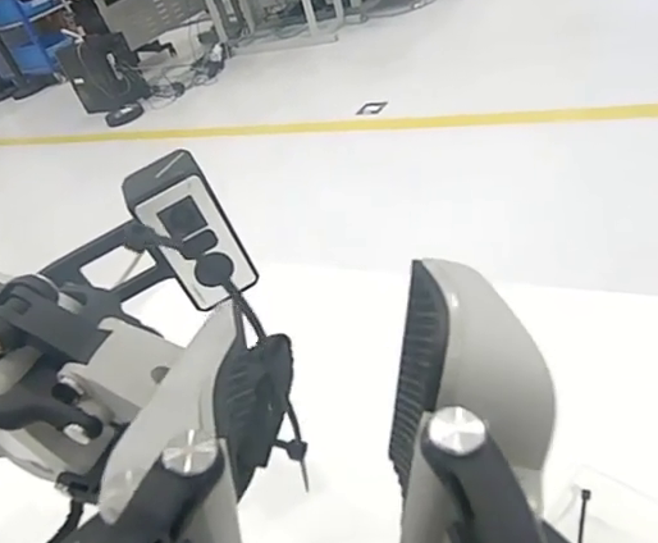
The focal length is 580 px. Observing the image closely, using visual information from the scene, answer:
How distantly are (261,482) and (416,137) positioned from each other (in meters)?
2.084

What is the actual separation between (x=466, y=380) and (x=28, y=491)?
463mm

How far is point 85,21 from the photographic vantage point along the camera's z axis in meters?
3.744

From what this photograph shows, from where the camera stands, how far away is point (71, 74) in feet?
12.253

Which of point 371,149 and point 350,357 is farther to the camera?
point 371,149

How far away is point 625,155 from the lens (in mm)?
1851

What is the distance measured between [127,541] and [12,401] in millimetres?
111

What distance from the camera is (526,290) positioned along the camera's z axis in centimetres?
48.6

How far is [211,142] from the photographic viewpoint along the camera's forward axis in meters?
2.898

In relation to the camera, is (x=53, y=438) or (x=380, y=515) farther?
(x=380, y=515)

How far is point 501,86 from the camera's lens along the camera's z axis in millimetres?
2465

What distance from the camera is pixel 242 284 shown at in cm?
27.2

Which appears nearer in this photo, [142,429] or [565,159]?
[142,429]

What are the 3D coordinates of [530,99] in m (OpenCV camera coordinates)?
(0.793, -0.670, 2.309)

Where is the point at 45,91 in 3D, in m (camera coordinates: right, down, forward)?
(-2.262, -1.412, 4.561)

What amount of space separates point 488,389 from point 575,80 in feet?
8.358

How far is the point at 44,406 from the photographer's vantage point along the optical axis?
16.1 cm

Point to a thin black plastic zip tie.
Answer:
[292,448]
